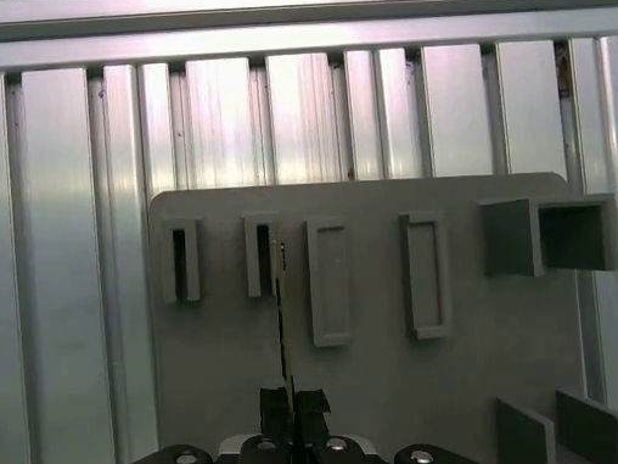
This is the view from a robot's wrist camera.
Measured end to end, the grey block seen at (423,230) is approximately 6 cm.
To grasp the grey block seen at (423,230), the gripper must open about 2 cm.
